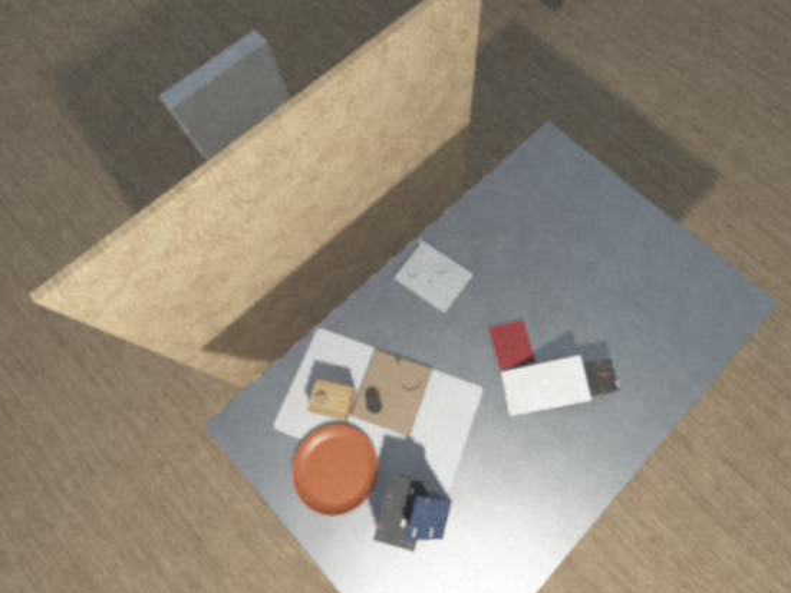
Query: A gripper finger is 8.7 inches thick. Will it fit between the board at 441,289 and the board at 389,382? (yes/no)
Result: no
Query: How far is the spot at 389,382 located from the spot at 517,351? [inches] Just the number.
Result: 11.4
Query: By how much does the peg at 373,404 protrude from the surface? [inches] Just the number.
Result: 1.2
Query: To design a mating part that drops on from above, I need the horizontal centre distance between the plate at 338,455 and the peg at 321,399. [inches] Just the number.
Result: 5.5
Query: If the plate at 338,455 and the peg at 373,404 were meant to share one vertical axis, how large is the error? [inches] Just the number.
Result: 5.9
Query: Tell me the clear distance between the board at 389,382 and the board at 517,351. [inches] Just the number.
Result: 5.7
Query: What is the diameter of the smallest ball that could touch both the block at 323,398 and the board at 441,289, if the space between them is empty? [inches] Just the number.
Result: 10.2
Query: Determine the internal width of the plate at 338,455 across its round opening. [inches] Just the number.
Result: 6.7
